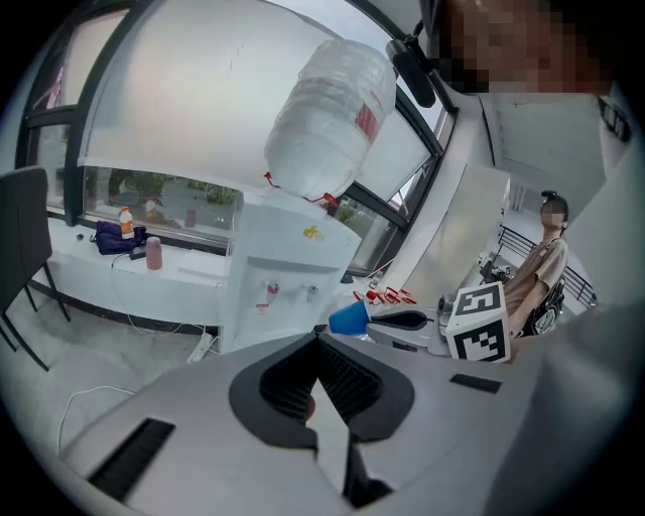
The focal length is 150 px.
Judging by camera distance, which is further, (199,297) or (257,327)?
(199,297)

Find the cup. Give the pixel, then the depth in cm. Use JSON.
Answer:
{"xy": [349, 319], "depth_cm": 24.9}

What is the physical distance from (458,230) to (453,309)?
137.0 centimetres

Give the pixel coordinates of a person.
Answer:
[544, 267]

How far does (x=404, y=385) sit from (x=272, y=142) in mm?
401

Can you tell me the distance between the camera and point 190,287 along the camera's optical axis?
53.8 cm

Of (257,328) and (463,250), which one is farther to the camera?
(463,250)

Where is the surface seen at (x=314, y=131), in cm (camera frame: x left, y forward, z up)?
(1.4, 24.6, 24.9)

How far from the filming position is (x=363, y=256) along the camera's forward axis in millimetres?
1574

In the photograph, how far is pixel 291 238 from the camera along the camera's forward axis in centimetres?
28.5

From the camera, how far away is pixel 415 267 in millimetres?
1291

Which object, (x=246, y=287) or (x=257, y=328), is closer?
(x=246, y=287)

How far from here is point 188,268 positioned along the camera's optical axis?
23.14 inches

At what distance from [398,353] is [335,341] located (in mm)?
40

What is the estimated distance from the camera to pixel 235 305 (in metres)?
0.304

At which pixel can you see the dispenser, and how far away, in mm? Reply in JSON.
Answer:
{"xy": [287, 267], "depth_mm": 354}

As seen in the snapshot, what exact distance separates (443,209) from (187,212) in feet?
6.388

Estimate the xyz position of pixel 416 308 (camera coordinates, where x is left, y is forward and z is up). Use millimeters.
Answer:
(-149, 211, -80)

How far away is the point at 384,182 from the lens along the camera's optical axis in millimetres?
1189

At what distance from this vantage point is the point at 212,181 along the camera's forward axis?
25.87 inches
